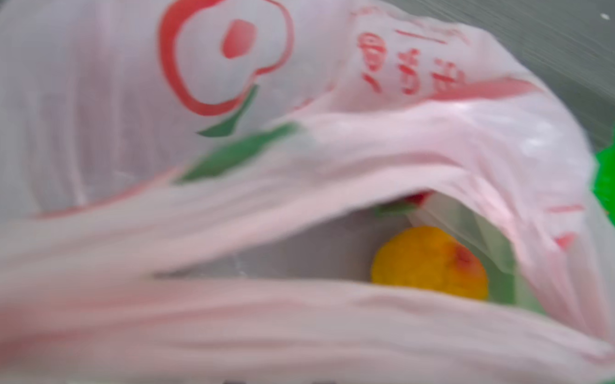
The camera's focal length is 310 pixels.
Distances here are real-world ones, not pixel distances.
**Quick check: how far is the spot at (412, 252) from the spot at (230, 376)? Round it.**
The straight-line distance between the spot at (412, 252) and the spot at (230, 376) is 15 cm.

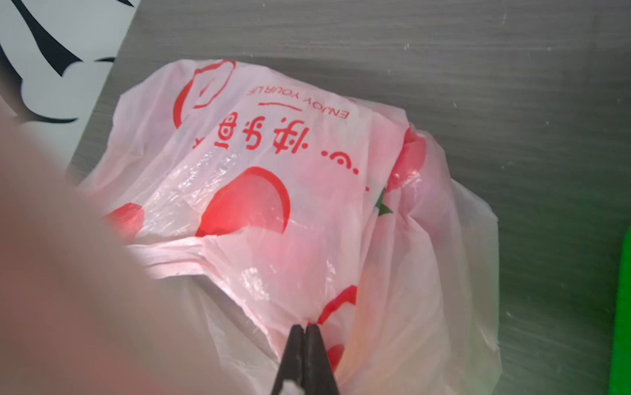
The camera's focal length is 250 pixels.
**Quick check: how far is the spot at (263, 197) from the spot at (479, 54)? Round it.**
The straight-line distance between the spot at (263, 197) and the spot at (479, 54) is 23 cm.

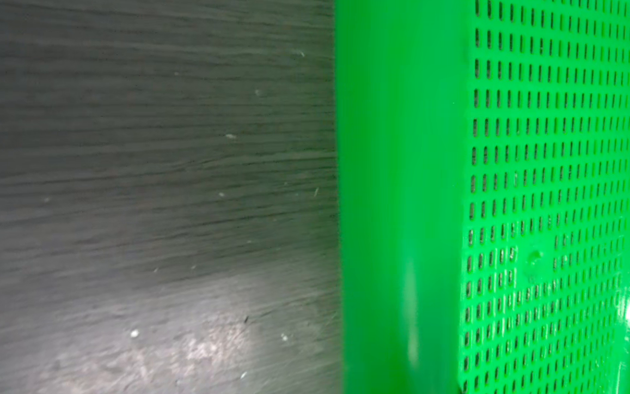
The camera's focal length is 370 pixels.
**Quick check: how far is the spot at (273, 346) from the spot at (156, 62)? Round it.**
The straight-line distance between the spot at (273, 346) and the spot at (156, 62) is 10 cm.

